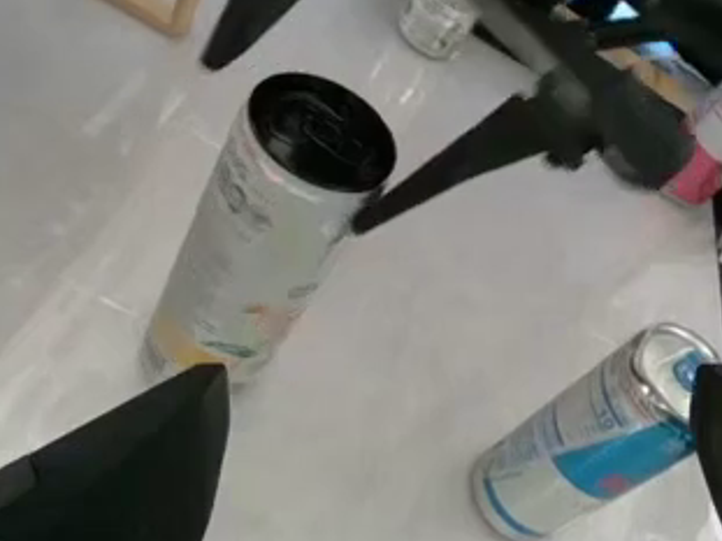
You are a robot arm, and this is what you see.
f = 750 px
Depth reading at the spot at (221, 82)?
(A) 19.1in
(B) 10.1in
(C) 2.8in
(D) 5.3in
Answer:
A
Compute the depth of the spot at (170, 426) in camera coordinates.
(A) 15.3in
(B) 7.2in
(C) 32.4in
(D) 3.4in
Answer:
D
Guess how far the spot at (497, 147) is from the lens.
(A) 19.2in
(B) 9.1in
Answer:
B
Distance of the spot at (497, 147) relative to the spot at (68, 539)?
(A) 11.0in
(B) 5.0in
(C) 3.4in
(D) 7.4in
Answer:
D
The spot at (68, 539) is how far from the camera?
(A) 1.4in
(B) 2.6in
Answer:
B
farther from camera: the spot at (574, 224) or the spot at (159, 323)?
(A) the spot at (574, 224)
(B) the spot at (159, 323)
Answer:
A
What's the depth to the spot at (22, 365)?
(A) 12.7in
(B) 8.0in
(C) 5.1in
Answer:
A
